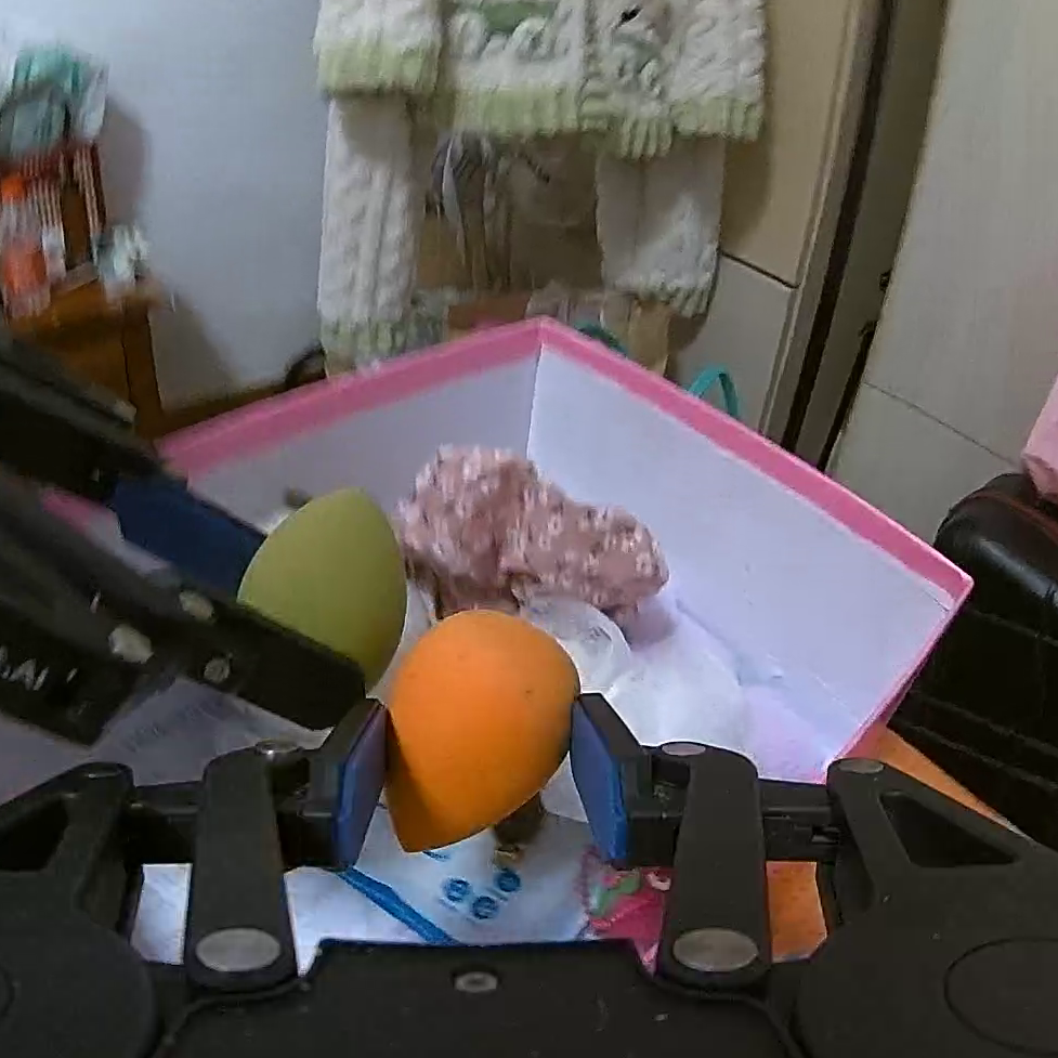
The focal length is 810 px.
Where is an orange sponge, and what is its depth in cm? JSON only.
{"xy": [475, 720], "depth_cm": 14.1}
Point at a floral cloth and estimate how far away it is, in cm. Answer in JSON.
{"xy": [532, 532], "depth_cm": 23.2}
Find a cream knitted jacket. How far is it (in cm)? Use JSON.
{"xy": [540, 2], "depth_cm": 72.3}
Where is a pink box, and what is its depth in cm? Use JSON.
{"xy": [732, 435], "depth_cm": 27.8}
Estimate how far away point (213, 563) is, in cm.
19.6
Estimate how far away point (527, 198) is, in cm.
130.8
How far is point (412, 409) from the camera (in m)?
0.31
